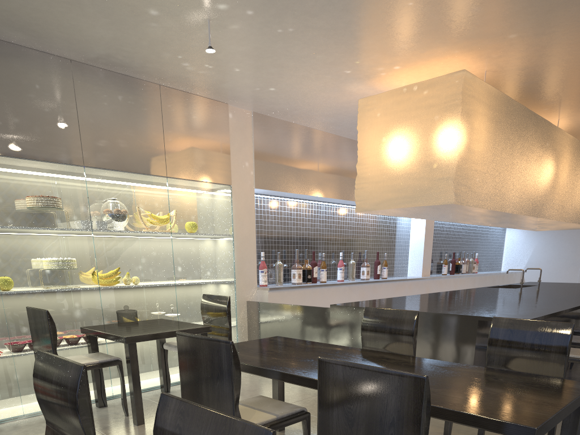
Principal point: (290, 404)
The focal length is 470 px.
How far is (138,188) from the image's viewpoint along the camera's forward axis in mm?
1872

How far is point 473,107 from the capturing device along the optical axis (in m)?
1.65

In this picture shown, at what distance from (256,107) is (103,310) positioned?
1.18 metres

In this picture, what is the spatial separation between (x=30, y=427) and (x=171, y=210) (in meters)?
1.06

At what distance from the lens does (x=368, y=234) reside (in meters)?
3.22

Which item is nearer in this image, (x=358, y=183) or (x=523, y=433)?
(x=523, y=433)

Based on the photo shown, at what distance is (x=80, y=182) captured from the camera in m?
1.72

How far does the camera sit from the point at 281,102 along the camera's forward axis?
2.08 metres

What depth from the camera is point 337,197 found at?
273 cm

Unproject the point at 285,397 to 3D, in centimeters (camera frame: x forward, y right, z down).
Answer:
(198, -2, -3)

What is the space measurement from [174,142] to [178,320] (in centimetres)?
73

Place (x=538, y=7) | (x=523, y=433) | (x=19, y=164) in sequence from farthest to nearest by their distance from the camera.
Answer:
1. (x=19, y=164)
2. (x=538, y=7)
3. (x=523, y=433)

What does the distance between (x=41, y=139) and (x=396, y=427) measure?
166cm

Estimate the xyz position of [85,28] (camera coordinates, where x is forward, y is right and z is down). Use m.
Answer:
(1.40, -0.61, -1.13)

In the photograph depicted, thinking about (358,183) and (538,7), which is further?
(358,183)

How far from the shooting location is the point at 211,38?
1464mm

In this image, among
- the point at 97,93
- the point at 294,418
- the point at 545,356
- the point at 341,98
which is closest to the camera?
the point at 294,418

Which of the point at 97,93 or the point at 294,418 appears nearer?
the point at 294,418

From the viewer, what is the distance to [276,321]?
2.28 m

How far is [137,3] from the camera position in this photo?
1.26m

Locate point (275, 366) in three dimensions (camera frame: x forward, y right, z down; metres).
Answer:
(1.10, -0.03, -0.09)

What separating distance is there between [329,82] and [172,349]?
1.23 metres

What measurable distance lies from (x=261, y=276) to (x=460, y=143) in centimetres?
116
